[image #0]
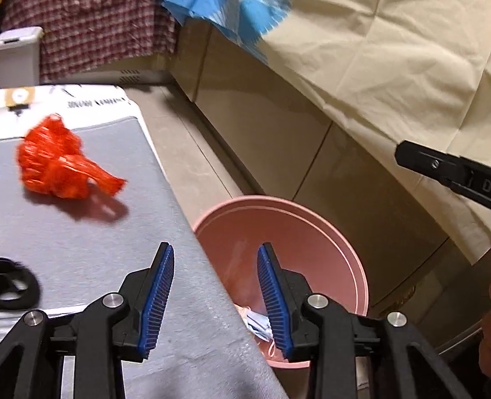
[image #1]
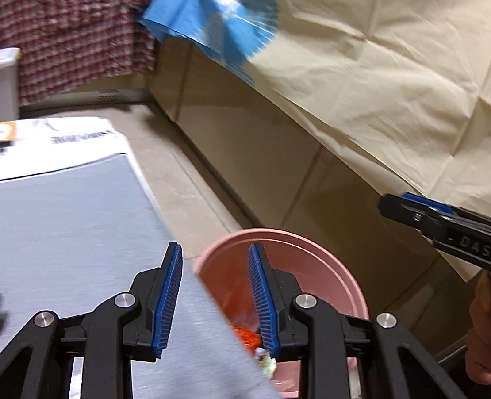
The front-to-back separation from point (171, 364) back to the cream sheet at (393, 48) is 118 mm.
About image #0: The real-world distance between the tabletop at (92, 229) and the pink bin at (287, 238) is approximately 298 mm.
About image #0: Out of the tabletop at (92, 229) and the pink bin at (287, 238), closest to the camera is the tabletop.
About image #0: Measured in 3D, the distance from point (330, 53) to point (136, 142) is 336 mm.
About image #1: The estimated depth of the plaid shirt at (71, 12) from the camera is 705 mm.
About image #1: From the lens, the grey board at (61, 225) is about 254 mm away.
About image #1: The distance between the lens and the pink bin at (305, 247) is 416 mm.
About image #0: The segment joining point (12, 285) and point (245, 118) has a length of 668 mm.
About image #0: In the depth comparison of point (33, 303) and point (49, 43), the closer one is point (33, 303).
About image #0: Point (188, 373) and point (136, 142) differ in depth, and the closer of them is point (188, 373).
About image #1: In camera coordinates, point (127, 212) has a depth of 295 mm.
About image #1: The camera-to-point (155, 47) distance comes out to 979 mm.
